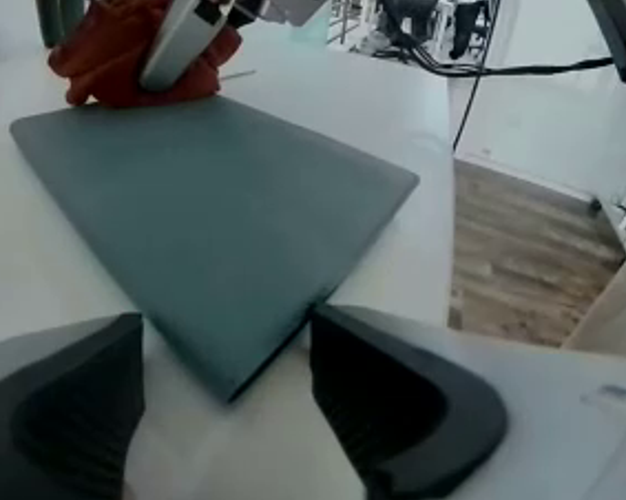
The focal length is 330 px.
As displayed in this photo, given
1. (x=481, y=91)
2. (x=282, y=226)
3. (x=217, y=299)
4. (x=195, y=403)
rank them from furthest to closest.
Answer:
(x=481, y=91), (x=282, y=226), (x=217, y=299), (x=195, y=403)

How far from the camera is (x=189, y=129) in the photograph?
0.646ft

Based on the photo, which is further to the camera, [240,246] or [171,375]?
[240,246]

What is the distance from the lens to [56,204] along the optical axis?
140mm

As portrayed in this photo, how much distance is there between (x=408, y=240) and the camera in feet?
0.59

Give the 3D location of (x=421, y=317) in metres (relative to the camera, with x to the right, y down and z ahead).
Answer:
(0.045, 0.029, 0.147)

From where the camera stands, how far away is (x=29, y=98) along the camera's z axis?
0.21 meters

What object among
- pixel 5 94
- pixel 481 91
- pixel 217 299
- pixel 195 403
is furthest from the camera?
pixel 481 91

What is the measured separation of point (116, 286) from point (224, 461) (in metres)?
0.08

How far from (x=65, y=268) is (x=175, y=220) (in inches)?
2.14

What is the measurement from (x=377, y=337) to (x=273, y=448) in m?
0.05

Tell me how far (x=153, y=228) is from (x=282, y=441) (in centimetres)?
9.8

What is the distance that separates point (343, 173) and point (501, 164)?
2368mm

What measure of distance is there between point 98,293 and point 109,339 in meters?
0.04

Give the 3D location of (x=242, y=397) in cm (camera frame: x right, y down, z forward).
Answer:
(-2.1, 4.9, 11.0)

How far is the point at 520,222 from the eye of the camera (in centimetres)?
181.5

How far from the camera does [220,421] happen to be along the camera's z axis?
0.338 feet

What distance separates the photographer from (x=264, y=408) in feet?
0.36

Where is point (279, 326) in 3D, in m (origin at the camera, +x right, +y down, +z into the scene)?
(-0.011, 0.028, 0.124)

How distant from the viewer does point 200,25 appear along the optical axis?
0.17 metres

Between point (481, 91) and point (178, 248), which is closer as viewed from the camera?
point (178, 248)

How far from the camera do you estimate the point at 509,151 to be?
2104mm

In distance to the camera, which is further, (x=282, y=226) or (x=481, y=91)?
(x=481, y=91)
